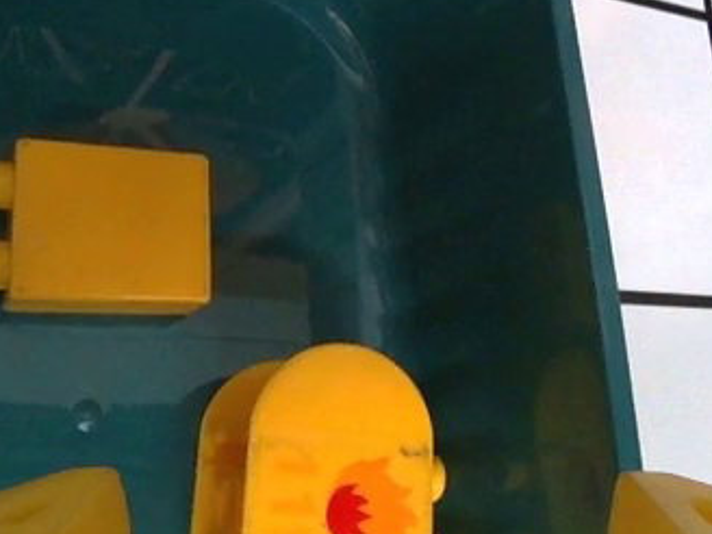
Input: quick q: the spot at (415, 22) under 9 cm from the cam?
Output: No
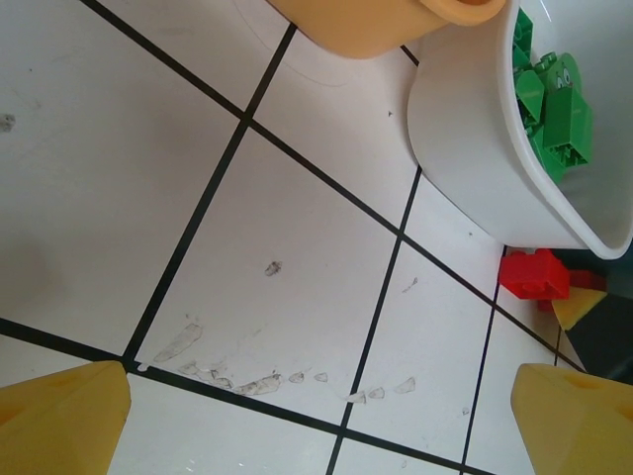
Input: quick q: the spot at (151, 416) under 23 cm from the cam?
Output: Yes
